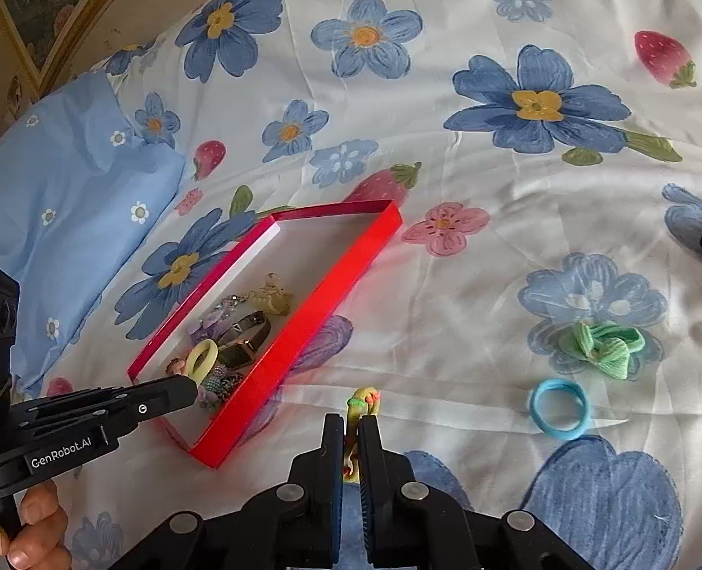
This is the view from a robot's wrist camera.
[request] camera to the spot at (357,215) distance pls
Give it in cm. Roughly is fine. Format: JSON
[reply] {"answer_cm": 38}
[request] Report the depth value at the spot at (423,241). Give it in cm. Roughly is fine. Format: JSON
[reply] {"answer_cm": 31}
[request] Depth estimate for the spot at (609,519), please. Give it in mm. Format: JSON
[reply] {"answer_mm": 96}
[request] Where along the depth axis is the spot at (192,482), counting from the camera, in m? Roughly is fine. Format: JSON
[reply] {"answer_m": 0.19}
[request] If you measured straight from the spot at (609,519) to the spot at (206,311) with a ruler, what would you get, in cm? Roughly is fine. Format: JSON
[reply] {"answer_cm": 43}
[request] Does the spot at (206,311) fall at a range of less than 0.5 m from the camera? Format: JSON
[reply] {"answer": true}
